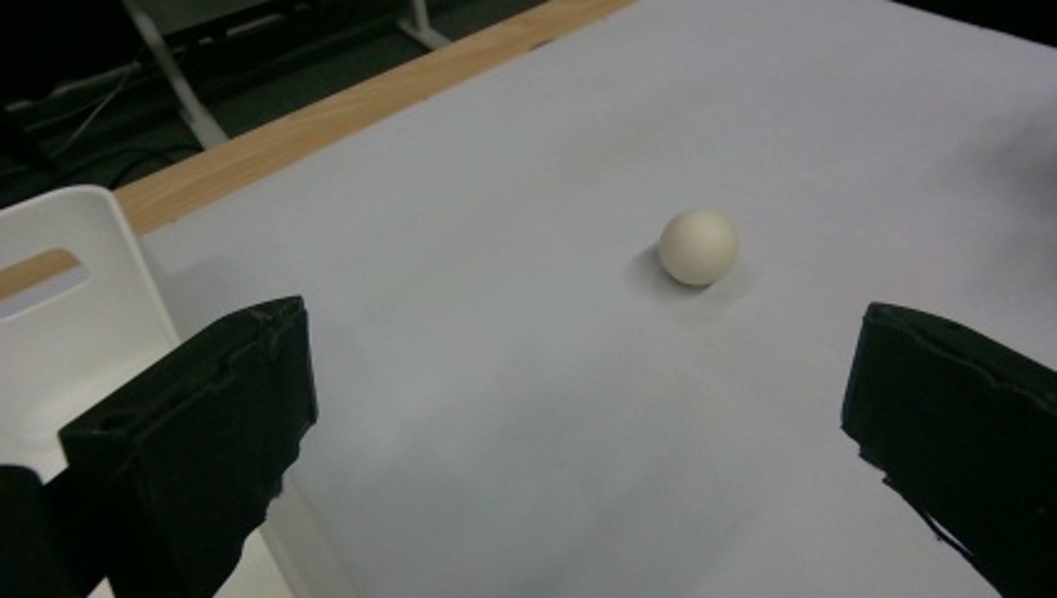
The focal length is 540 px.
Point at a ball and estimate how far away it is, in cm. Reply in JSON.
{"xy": [696, 247], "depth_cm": 27.0}
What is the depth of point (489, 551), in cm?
21.2
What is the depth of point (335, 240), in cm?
32.8
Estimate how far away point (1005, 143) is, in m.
0.362
